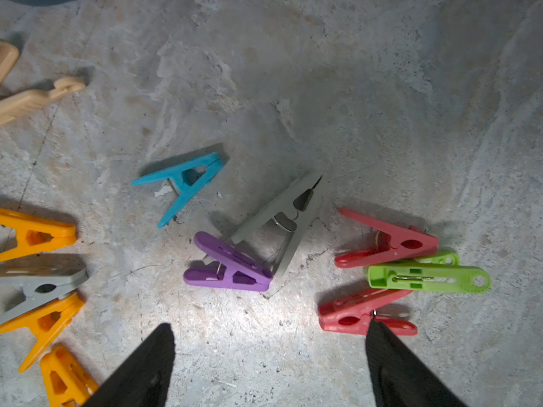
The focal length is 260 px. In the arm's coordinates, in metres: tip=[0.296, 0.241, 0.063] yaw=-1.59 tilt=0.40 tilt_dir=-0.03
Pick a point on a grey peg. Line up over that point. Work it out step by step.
Grey peg: pixel (47, 283)
Where the gripper would land: (263, 284)
Gap right in the picture ≈ -0.116 m
Gap up in the picture ≈ 0.002 m
Picture right, in the arm's axes = (cos(yaw), sin(yaw)) = (cos(-1.59), sin(-1.59)) = (-0.019, -1.000)
Picture up, in the arm's axes = (-sin(yaw), cos(yaw)) = (1.000, -0.019)
Move = gap right · picture right + gap up · picture up = -0.116 · (-0.019, -1.000) + 0.002 · (1.000, -0.019) = (0.004, 0.116) m
New position = tip + move = (0.296, 0.241) + (0.004, 0.116) = (0.300, 0.357) m
Distance to move = √(0.004² + 0.116²) = 0.116 m
Already lined up (within 0.02 m)? 0.116 ≥ 0.02, so no
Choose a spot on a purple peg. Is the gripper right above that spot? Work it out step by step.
Purple peg: pixel (234, 272)
Where the gripper would land: (263, 284)
Gap right in the picture ≈ -0.015 m
Gap up in the picture ≈ 0.007 m
Picture right, in the arm's axes = (cos(yaw), sin(yaw)) = (cos(-1.59), sin(-1.59)) = (-0.019, -1.000)
Picture up, in the arm's axes = (-sin(yaw), cos(yaw)) = (1.000, -0.019)
Move = gap right · picture right + gap up · picture up = -0.015 · (-0.019, -1.000) + 0.007 · (1.000, -0.019) = (0.007, 0.015) m
New position = tip + move = (0.296, 0.241) + (0.007, 0.015) = (0.303, 0.256) m
Distance to move = √(0.007² + 0.015²) = 0.017 m
Lined up (within 0.02 m)? 0.017 < 0.02, so yes
